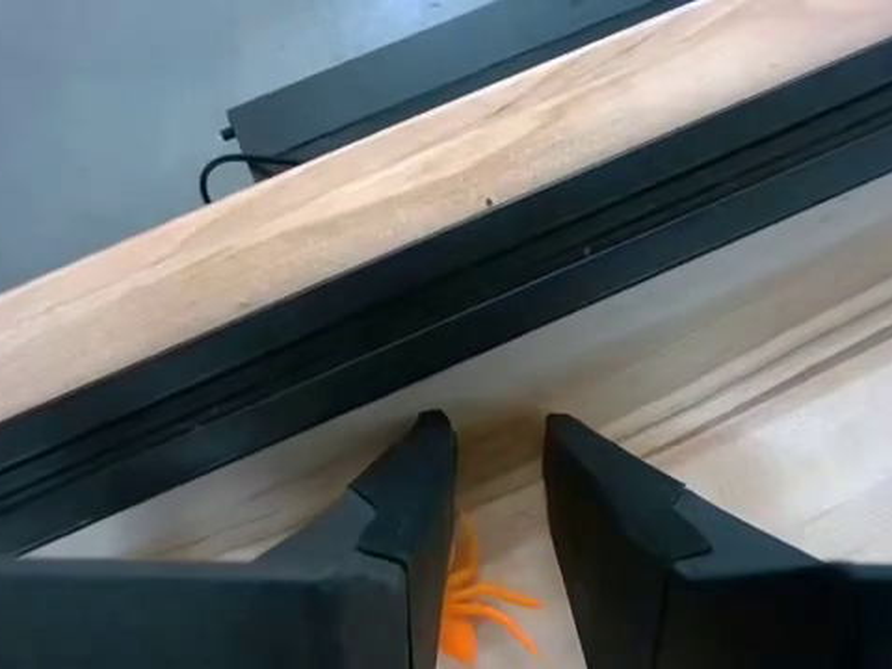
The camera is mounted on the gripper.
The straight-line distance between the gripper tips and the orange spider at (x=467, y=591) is 1 inch.
